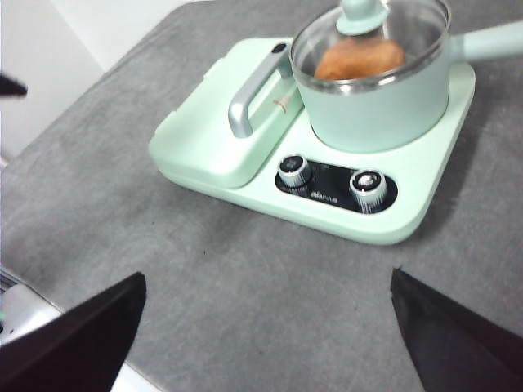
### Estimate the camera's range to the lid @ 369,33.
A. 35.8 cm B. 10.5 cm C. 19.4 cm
A

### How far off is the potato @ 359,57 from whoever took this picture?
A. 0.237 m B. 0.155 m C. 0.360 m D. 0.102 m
C

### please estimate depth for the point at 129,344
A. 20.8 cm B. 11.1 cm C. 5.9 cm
B

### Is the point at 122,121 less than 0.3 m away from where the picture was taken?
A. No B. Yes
A

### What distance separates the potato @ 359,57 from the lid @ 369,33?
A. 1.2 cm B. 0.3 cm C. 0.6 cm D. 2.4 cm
D

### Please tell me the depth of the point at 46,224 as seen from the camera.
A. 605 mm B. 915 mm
A

